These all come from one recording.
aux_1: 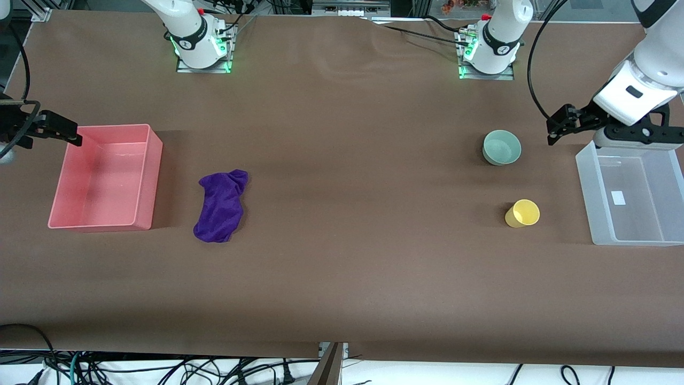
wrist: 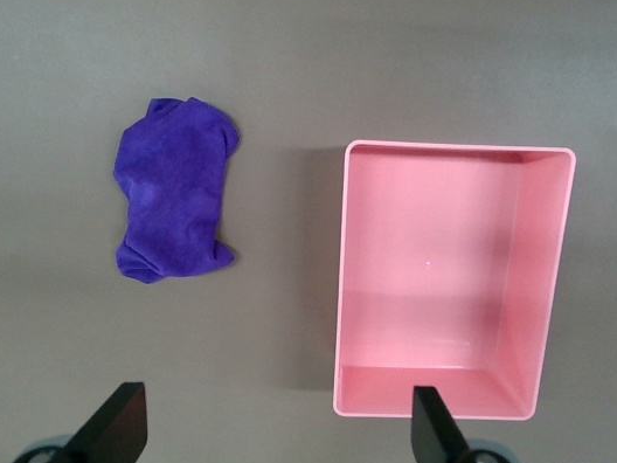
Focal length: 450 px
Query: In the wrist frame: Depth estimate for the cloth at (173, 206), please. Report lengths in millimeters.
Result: ~558 millimeters
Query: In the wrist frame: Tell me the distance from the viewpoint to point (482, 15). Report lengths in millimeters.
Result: ~524 millimeters
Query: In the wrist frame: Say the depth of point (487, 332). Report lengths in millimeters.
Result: ~613 millimeters
